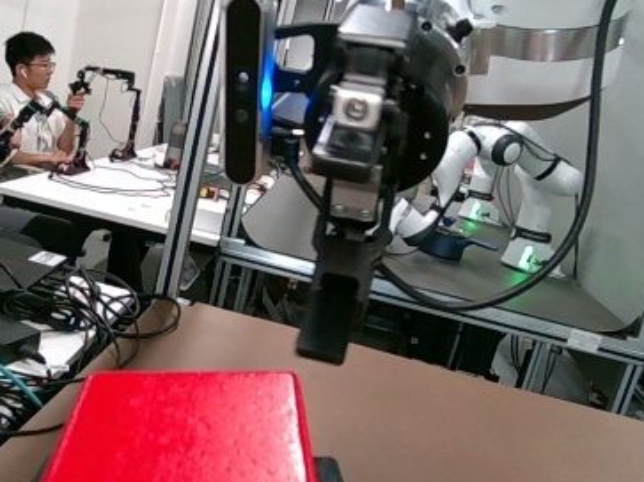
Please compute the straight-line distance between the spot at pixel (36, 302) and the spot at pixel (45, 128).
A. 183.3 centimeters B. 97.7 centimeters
A

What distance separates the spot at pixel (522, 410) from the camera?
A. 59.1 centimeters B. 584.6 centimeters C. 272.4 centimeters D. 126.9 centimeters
D

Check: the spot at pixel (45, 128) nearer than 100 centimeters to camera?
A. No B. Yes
A

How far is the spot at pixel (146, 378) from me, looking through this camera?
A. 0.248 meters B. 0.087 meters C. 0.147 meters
C

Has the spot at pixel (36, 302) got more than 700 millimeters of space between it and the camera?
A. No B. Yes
B

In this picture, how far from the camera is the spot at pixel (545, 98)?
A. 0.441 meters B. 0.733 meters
A

